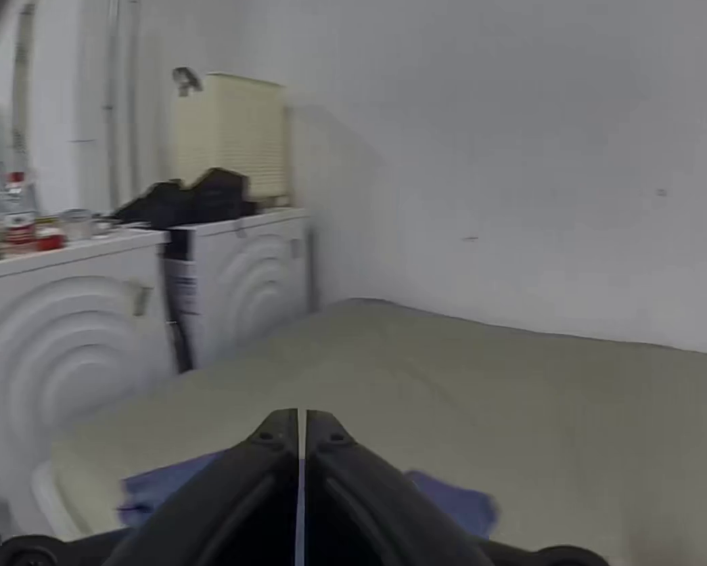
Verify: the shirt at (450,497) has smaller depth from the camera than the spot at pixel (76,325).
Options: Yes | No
Yes
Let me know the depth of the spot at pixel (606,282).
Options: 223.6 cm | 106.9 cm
106.9 cm
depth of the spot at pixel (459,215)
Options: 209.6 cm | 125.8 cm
125.8 cm
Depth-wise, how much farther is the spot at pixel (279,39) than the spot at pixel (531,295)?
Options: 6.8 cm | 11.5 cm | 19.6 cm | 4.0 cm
19.6 cm
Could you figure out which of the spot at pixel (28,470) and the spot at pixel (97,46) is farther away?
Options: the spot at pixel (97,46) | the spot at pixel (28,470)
the spot at pixel (97,46)
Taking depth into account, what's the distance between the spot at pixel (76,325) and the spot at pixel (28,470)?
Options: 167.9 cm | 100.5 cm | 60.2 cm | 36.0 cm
36.0 cm
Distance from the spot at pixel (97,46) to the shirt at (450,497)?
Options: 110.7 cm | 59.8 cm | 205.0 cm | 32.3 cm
205.0 cm
